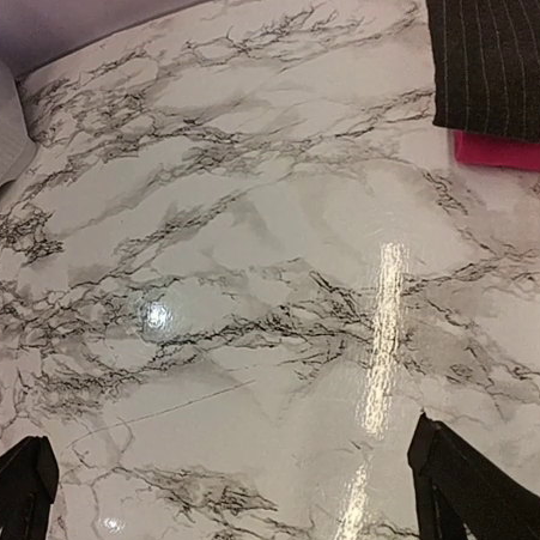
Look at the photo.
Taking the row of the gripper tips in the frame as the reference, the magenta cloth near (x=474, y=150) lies above it.
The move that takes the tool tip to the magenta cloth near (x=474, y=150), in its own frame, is 16 centimetres to the right, 5 centimetres up and 16 centimetres forward.
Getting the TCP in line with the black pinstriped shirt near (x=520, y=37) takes 17 centimetres to the right and 13 centimetres up.
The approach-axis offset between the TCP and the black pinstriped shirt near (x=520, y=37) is 15 centimetres.
